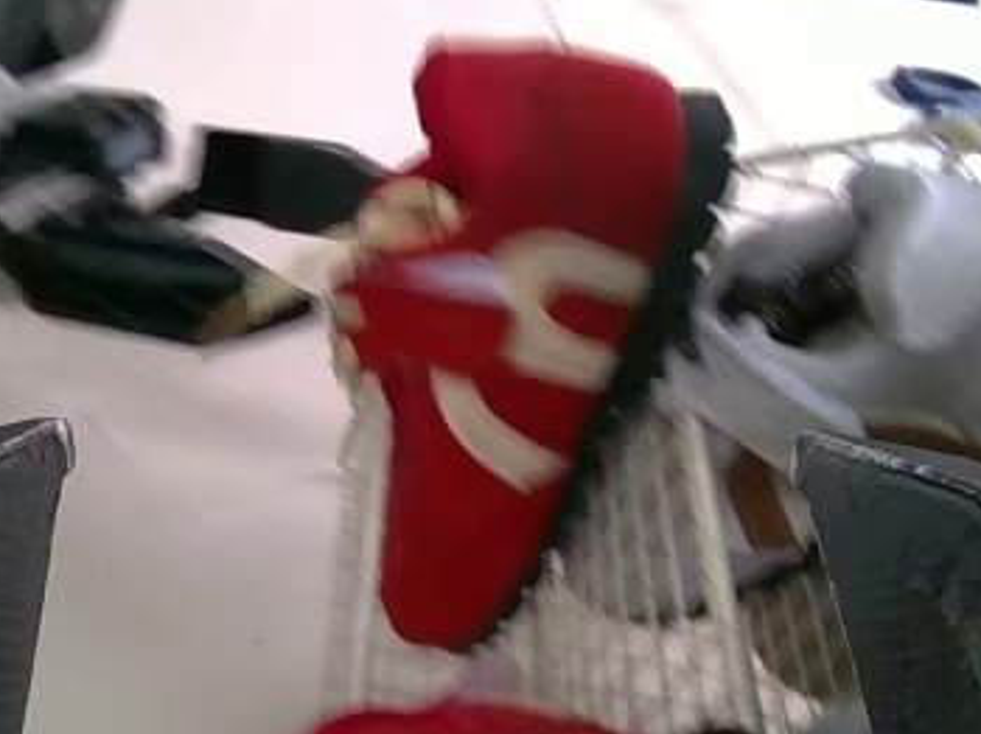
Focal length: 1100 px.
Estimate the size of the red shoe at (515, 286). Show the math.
Actual size ≈ 13.9 cm
Opposite edges: (385, 613), (606, 61)
Size in pixels = √((606 - 385)² + (613 - 61)²) = 595 px
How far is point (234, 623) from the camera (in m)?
0.331
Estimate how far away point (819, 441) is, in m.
0.101
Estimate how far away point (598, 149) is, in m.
0.217
